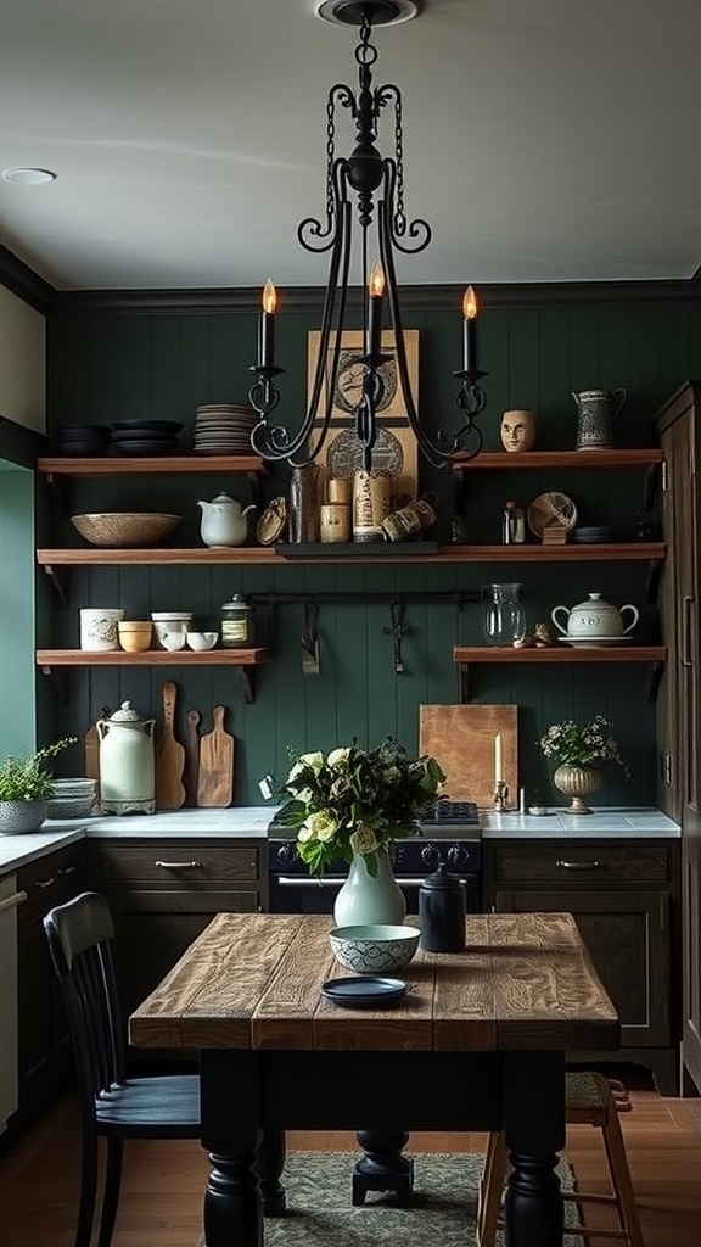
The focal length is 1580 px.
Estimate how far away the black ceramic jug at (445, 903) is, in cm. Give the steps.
Edge pixels: (442, 863), (442, 954)
True size ≈ 20.3 cm
Size in the image = 954 − 863 = 91 px
Depth = focal length × true size ÷ size in the image = 1580 × 20.3 ÷ 91 = 352.5 cm
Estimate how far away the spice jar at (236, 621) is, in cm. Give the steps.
Edge pixels: (236, 594), (236, 648)
True size ≈ 19.4 cm
Size in the image = 648 − 594 = 54 px
Depth = focal length × true size ÷ size in the image = 1580 × 19.4 ÷ 54 = 567.6 cm
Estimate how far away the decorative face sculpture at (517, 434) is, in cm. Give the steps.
Edge pixels: (517, 409), (517, 453)
True size ≈ 15.6 cm
Size in the image = 453 − 409 = 44 px
Depth = focal length × true size ÷ size in the image = 1580 × 15.6 ÷ 44 = 560.2 cm
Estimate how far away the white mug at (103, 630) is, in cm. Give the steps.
Edge pixels: (101, 608), (101, 652)
True size ≈ 15.9 cm
Size in the image = 652 − 608 = 44 px
Depth = focal length × true size ÷ size in the image = 1580 × 15.9 ÷ 44 = 571.0 cm
